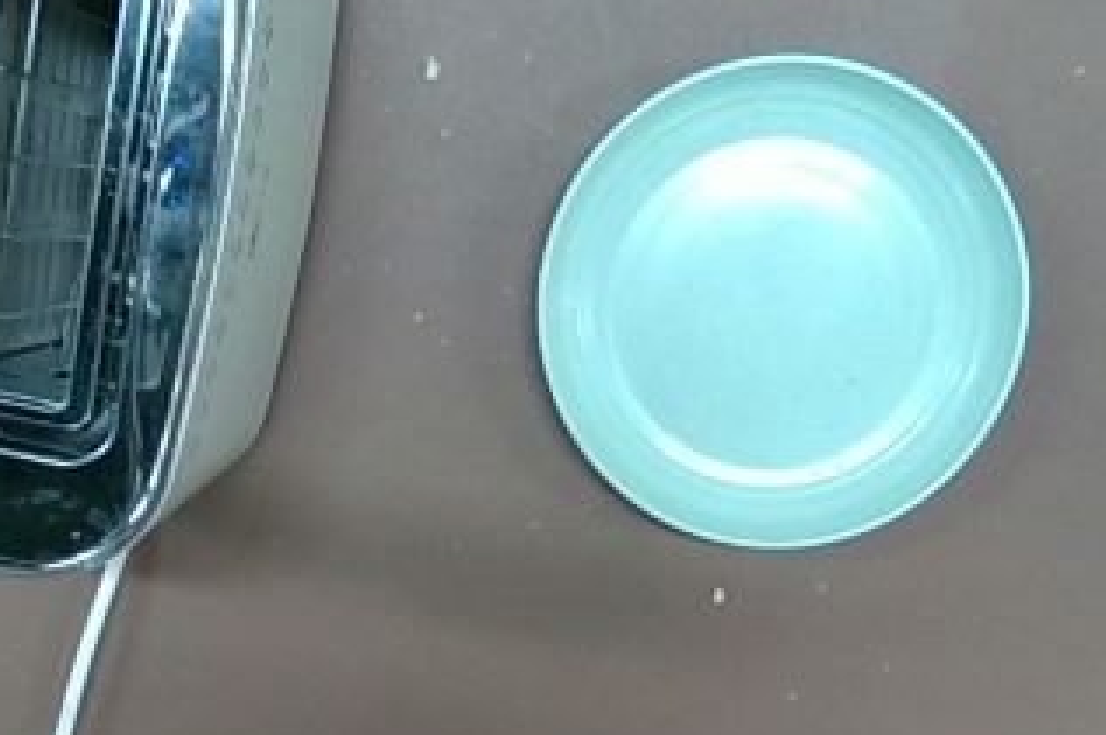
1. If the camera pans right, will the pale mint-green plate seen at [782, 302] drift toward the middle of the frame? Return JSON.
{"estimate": "yes"}
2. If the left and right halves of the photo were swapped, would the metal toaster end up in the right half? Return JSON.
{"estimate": "yes"}
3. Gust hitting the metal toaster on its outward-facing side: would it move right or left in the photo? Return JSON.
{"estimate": "right"}
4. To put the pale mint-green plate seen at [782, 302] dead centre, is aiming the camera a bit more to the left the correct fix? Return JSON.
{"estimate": "no"}
